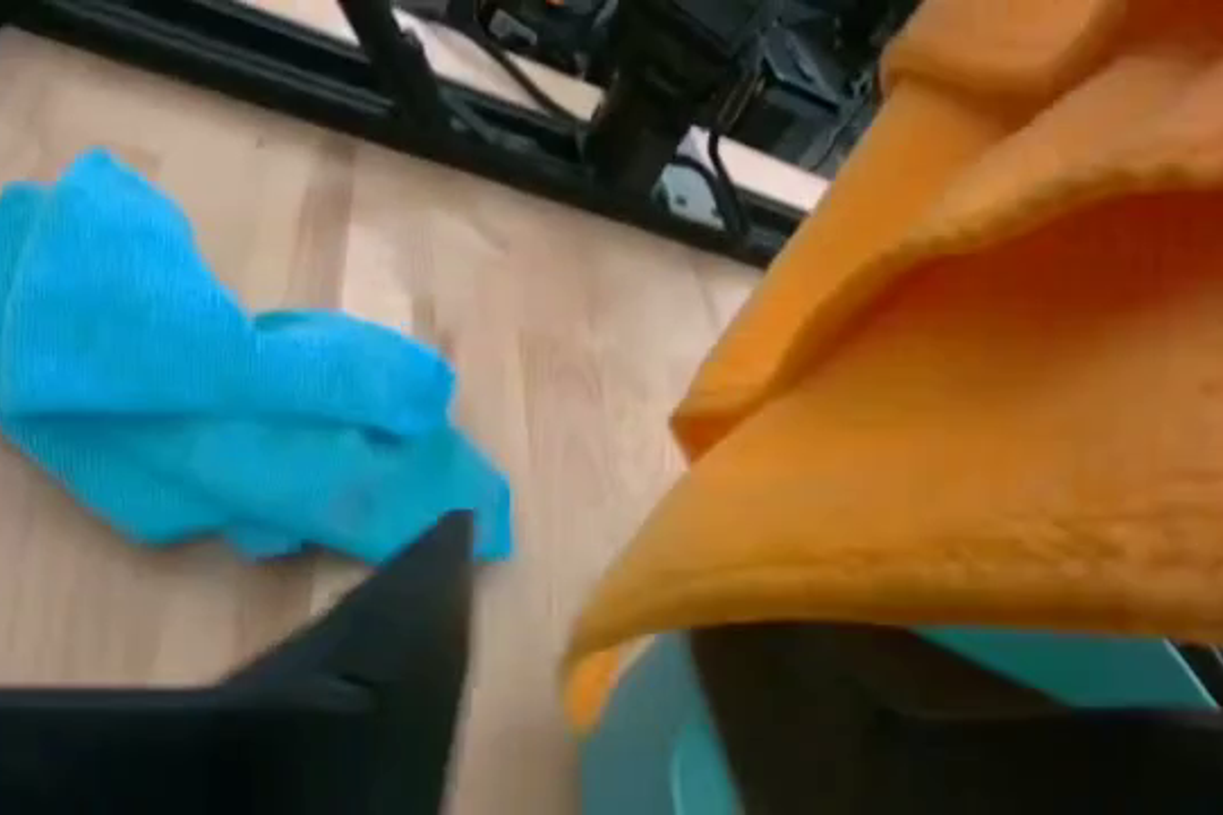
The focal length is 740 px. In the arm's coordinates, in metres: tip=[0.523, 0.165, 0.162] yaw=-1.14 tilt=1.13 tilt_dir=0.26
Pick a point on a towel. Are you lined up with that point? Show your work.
Towel: at (220, 422)
Spot straight below the gripper: (366, 809)
Offset right in the image ≈ -0.069 m
Offset up in the image ≈ 0.093 m
Image right, in the arm's axes = (cos(yaw), sin(yaw)) = (cos(-1.14), sin(-1.14)) = (0.418, -0.909)
Image up, in the arm's axes = (-sin(yaw), cos(yaw)) = (0.909, 0.418)
Move = offset right × image right + offset up × image up = -0.069 × (0.418, -0.909) + 0.093 × (0.909, 0.418) = (0.056, 0.102) m
Goal = tip + move = (0.523, 0.165) + (0.056, 0.102) = (0.579, 0.267) m
Length of the move = √(0.056² + 0.102²) = 0.116 m
Lined up (within 0.02 m)? 0.116 ≥ 0.02, so no
